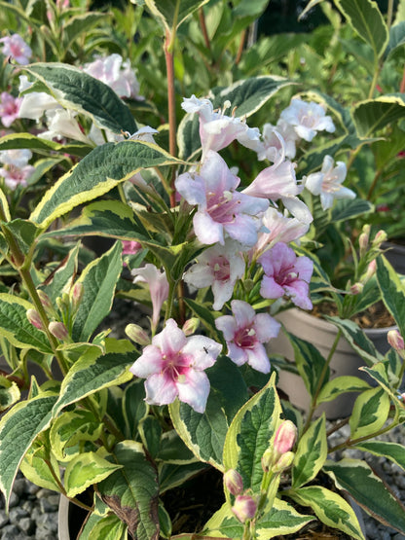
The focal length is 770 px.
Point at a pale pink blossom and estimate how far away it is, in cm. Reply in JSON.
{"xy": [220, 203], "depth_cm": 37.2}
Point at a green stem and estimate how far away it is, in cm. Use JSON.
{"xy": [321, 379], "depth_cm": 51.9}
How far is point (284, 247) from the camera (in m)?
0.420
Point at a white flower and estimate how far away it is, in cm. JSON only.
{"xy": [329, 183], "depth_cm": 52.6}
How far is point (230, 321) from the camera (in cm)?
41.7
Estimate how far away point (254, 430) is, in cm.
38.8
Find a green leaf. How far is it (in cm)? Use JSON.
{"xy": [98, 175], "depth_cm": 35.5}
